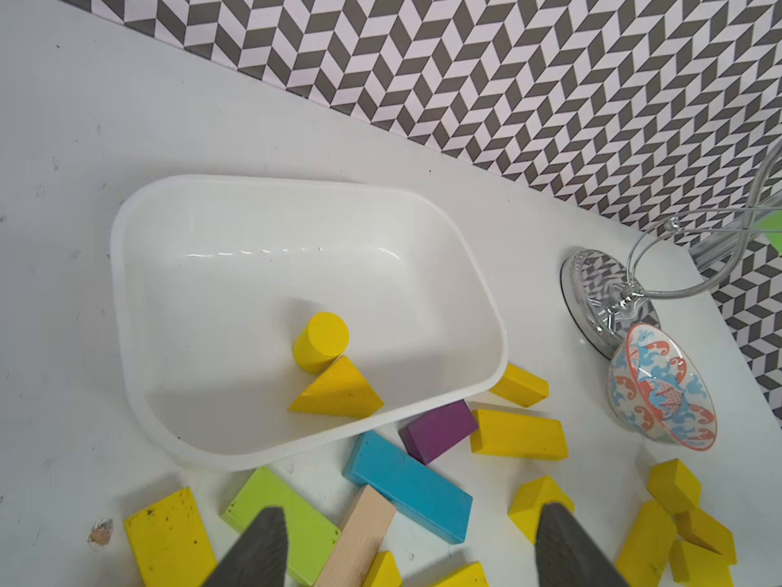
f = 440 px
If the gripper must move toward the yellow brick at (525,503), should it shift left or right in the camera image?
Right
If this photo were mirrored left to right, would the scuffed yellow block at (520,386) end up on the left half?
Yes
Taking the gripper as zero, is the scuffed yellow block at (520,386)'s sideways error toward the camera's left or right?
Right
If the photo is rotated 90 degrees clockwise, which ends up farther left: the yellow brick at (525,503) or the scuffed yellow block at (520,386)?
The yellow brick
